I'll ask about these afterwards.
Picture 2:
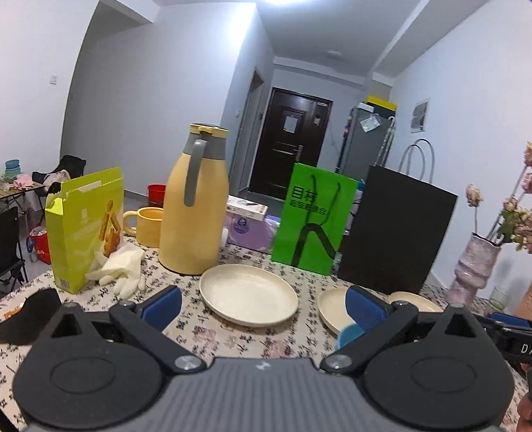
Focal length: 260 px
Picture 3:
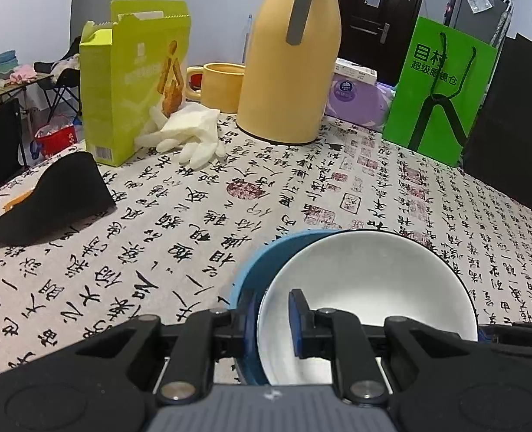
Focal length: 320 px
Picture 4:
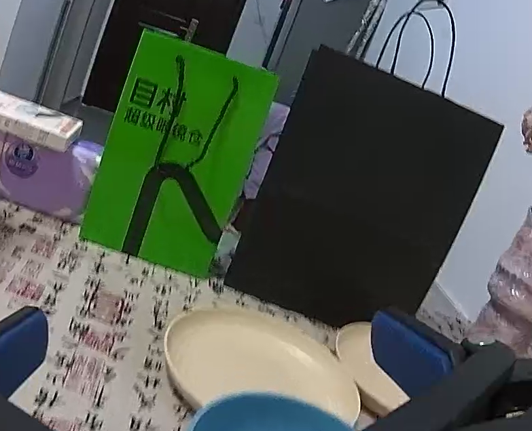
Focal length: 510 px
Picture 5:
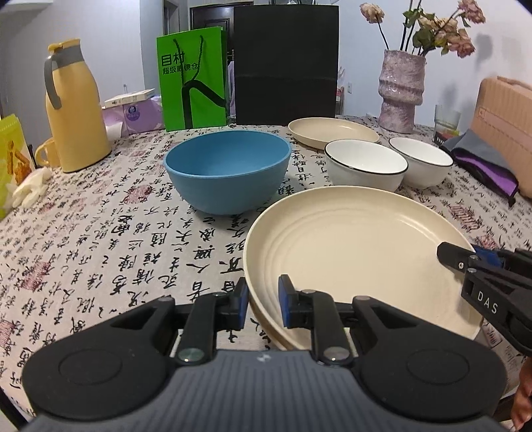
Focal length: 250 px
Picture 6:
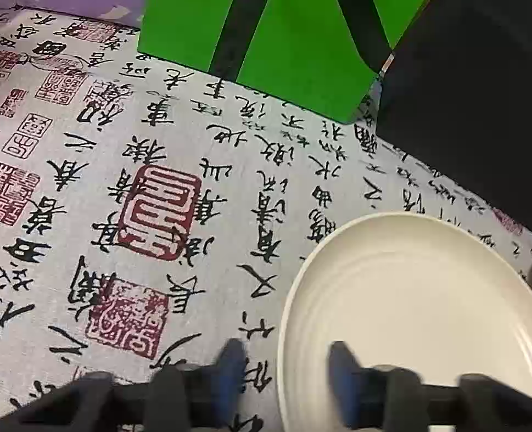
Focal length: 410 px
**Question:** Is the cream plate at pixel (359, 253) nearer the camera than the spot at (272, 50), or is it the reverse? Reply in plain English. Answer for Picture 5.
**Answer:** The nearer one is the cream plate at pixel (359, 253).

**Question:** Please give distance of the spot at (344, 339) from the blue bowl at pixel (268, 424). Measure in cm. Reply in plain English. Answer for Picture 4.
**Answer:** I get 27.4cm.

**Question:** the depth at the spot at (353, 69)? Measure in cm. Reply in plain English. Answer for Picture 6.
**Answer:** Roughly 28.4cm from the viewpoint.

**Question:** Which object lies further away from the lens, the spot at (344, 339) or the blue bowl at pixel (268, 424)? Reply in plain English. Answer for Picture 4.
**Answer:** Probably the spot at (344, 339).

